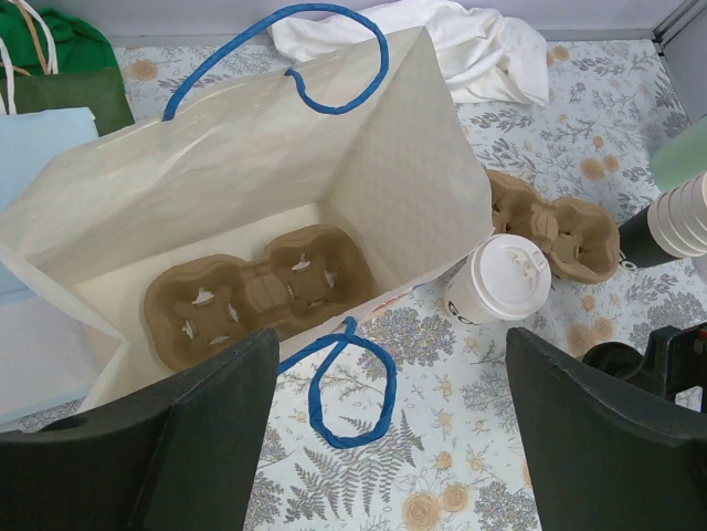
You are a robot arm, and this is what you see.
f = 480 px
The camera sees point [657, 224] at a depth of 53.3 cm.
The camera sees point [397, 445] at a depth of 50.3 cm.
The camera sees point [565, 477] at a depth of 9.4 cm.
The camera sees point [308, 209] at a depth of 56.6 cm.
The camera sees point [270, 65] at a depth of 62.2 cm.
